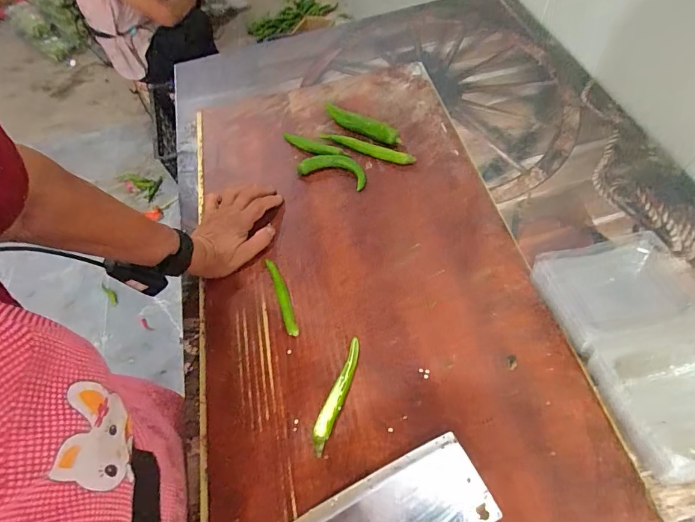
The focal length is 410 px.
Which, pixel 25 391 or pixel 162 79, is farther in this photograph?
pixel 162 79

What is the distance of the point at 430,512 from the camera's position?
335 millimetres

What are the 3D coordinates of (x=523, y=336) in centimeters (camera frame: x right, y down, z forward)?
(19.5, 8.3, 45.0)

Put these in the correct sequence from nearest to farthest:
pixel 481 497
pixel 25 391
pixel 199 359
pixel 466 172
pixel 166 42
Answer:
pixel 25 391 < pixel 481 497 < pixel 199 359 < pixel 466 172 < pixel 166 42

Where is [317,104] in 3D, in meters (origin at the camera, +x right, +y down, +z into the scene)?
(-0.050, -0.260, 0.674)

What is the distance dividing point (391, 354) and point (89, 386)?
0.29 metres

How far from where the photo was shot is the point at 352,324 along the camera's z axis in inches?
18.76

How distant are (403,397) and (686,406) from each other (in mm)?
267

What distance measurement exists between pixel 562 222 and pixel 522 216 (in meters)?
0.05

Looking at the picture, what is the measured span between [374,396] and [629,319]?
0.27 meters

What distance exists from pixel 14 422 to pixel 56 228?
182 mm

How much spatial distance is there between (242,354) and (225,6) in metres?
2.28

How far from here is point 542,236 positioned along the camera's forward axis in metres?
0.54

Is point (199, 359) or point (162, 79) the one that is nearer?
point (199, 359)

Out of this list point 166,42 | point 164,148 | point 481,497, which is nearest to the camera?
point 481,497

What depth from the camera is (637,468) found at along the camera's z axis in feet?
1.26

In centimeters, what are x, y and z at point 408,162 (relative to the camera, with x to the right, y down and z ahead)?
(9.0, -14.5, 59.8)

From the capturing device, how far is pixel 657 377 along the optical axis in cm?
40.5

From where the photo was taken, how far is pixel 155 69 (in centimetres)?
163.4

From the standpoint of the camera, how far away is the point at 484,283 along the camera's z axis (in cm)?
48.9

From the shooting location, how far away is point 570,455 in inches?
15.06

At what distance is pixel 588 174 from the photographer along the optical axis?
0.59 meters
